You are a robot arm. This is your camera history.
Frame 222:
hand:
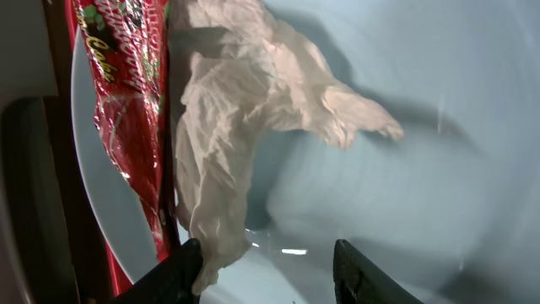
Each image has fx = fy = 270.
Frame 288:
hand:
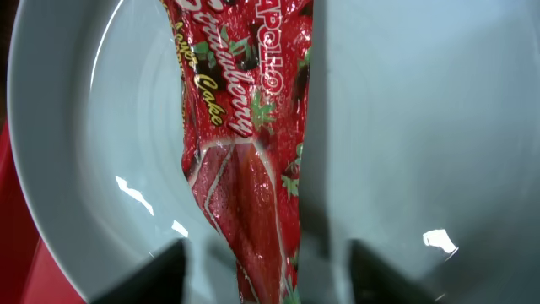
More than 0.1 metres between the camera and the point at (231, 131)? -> no
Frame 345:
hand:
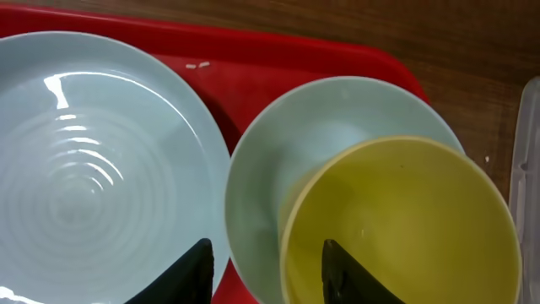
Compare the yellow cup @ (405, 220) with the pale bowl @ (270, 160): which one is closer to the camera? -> yellow cup
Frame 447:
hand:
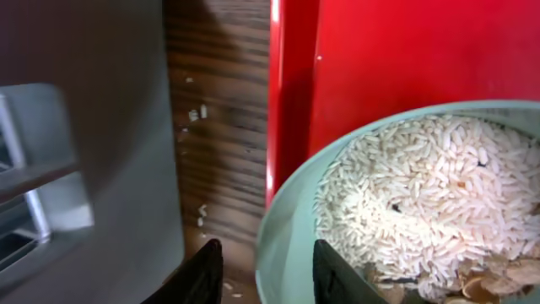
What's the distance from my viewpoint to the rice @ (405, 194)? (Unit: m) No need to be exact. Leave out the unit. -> 0.11
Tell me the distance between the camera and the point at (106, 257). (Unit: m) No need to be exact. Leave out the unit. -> 0.12
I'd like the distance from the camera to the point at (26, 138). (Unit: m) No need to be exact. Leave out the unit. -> 0.09
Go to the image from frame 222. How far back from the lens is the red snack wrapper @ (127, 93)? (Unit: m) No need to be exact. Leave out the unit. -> 0.10
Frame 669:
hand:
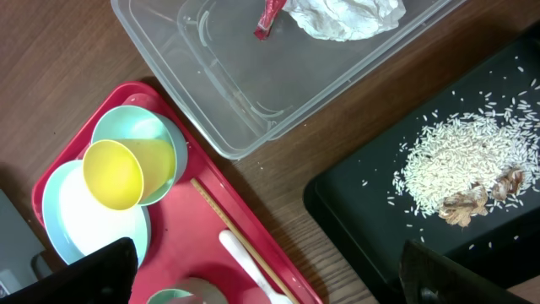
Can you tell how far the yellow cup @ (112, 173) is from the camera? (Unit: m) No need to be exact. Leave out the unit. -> 0.30
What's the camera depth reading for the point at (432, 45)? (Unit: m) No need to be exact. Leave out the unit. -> 0.27
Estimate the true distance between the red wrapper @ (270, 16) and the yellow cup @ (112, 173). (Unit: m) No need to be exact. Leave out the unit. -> 0.24
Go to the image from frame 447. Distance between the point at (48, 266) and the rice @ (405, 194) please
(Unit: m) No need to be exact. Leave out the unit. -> 0.14
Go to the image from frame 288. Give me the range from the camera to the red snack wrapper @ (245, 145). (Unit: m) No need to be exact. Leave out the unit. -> 0.08
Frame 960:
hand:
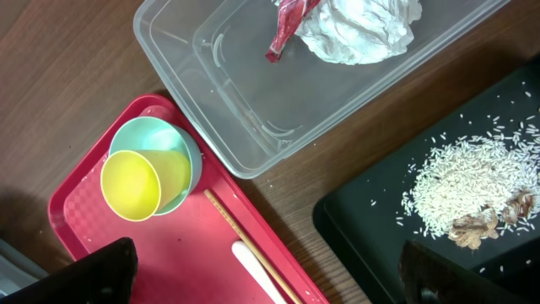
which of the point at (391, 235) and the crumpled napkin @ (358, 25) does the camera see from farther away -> point at (391, 235)
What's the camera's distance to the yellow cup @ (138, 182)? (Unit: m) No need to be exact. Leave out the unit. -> 0.31
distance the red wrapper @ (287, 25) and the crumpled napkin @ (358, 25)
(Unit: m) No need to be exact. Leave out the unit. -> 0.07
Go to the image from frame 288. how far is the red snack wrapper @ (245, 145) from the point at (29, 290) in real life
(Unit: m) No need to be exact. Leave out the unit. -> 0.13
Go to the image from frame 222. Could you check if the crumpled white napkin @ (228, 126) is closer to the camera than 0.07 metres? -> no
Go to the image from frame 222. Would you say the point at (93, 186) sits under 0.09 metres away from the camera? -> no
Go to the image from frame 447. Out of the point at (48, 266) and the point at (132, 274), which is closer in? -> point at (48, 266)
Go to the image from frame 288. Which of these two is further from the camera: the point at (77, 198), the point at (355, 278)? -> point at (77, 198)
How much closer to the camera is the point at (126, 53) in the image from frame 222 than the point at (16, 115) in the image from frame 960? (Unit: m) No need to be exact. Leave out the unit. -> 0.35
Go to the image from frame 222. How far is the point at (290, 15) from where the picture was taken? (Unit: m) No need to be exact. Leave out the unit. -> 0.10
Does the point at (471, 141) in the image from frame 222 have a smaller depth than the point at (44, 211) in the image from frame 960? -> yes
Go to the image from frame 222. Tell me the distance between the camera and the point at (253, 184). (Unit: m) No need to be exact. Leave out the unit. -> 0.12
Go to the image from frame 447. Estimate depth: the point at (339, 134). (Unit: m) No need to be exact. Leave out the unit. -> 0.12
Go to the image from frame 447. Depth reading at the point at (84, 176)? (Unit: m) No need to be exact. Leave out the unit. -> 0.10
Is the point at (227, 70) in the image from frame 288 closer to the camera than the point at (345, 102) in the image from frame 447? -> yes
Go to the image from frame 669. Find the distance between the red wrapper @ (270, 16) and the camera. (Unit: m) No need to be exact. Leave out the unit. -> 0.29
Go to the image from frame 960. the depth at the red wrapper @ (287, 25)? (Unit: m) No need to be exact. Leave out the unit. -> 0.29
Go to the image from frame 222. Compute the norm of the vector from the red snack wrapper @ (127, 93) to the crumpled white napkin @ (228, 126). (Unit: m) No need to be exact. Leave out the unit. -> 0.04
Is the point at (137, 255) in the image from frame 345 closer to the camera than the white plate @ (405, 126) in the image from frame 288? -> no
